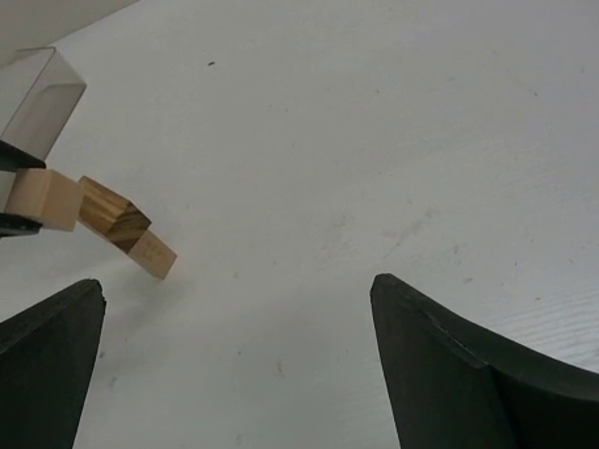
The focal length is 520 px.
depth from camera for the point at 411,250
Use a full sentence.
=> The point at 411,250 appears at a camera distance of 38 cm.
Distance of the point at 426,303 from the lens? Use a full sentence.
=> The distance from the camera to the point at 426,303 is 12 cm.
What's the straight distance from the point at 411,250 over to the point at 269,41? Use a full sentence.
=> The distance from the point at 411,250 to the point at 269,41 is 29 cm.
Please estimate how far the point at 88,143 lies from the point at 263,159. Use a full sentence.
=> The real-world distance between the point at 88,143 and the point at 263,159 is approximately 23 cm.
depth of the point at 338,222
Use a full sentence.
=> The point at 338,222 has a depth from the camera of 41 cm.
